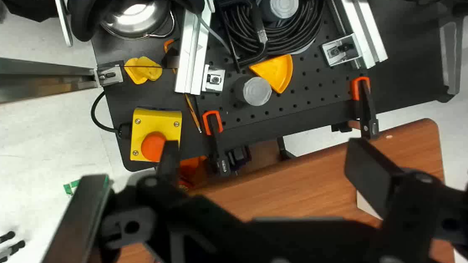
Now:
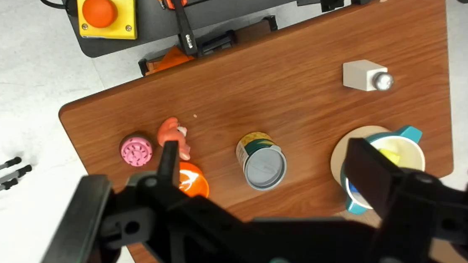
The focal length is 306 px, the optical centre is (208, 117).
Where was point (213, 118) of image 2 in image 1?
hidden
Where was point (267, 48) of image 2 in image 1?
[291, 173]
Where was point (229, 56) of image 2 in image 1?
[258, 179]
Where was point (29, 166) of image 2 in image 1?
[22, 242]
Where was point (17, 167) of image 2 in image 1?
[10, 243]
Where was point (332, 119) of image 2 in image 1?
hidden
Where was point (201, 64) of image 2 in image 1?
[233, 186]
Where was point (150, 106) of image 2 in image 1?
hidden
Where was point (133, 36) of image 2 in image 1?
hidden
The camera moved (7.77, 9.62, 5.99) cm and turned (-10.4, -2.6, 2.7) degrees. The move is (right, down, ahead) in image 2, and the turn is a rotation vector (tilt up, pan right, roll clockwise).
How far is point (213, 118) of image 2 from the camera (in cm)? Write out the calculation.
Match in image 1: hidden, so can't triangulate
Depth by eye ≈ 48.1 cm
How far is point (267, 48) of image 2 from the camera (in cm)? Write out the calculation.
Match in image 1: (291, 173)
Lens distortion: small
Corrected for the turn = (291, 173) rotated by (10.4, 2.6, -2.7) degrees = (306, 113)
Shift in y = 113 - 48 = 65 px
Pixels from centre = 113 - 117 = -4 px
Depth = (focal length · move down - pixels from centre · move ahead) / shift = (306 · 9.62 - (-4) · 5.99) / 65 = (2943.72 - (-23.96)) / 65 = 2967.68 / 65 = 45.7 cm
